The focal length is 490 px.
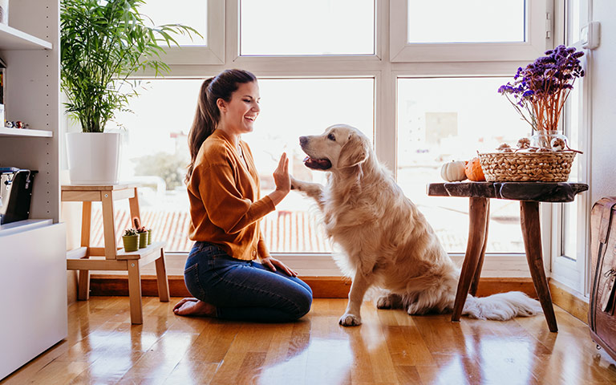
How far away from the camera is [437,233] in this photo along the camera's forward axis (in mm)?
2895

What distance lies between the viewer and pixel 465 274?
224 cm

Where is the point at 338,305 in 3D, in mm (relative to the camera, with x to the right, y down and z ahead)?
(164, 604, 2611)

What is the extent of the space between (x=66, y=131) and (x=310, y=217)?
1488 millimetres

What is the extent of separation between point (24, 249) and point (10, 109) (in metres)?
0.63

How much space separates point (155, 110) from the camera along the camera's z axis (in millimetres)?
2906

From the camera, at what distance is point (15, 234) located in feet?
5.58

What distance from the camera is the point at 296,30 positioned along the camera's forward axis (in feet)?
9.20

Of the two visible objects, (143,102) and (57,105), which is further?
(143,102)

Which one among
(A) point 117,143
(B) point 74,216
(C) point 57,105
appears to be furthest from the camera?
(B) point 74,216

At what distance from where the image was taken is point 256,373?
65.4 inches

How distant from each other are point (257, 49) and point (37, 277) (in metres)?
1.66

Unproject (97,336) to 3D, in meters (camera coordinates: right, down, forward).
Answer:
(-0.88, 0.60, 2.05)

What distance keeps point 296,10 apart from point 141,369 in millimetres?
2064

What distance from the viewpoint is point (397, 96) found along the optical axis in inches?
110

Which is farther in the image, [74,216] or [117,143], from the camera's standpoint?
[74,216]

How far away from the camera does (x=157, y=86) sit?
2.88 metres

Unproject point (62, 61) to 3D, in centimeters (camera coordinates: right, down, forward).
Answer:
(-114, -61, 227)

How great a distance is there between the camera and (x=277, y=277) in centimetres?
231

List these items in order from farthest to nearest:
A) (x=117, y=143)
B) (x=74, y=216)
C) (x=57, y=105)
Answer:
1. (x=74, y=216)
2. (x=117, y=143)
3. (x=57, y=105)

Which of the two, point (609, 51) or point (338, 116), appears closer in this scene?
point (609, 51)

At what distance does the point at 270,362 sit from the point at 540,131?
147 centimetres

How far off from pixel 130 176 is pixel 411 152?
167 centimetres
